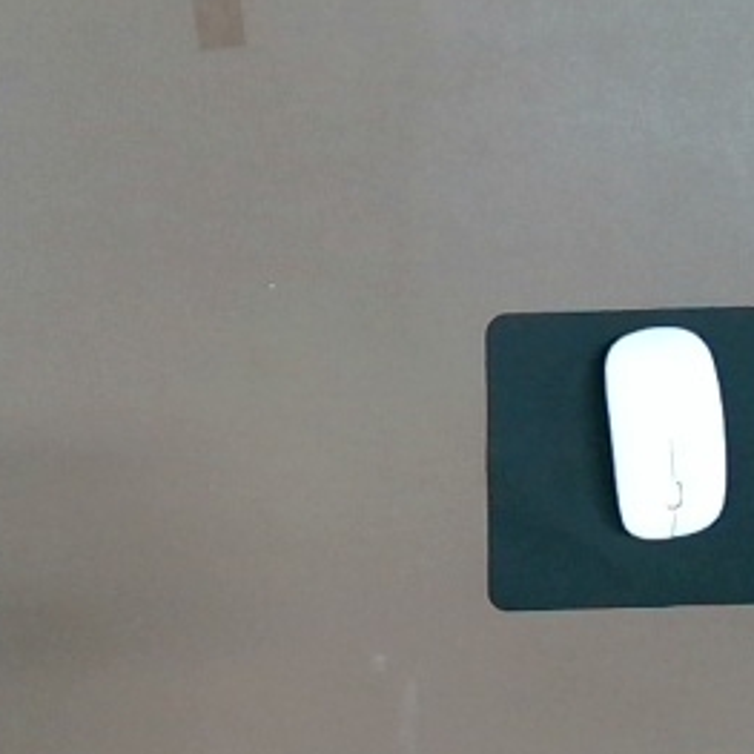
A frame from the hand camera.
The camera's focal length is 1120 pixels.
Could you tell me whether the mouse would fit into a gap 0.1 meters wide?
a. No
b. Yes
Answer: b.
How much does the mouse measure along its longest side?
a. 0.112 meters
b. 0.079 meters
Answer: a.
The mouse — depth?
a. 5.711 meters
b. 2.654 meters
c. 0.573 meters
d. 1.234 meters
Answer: c.
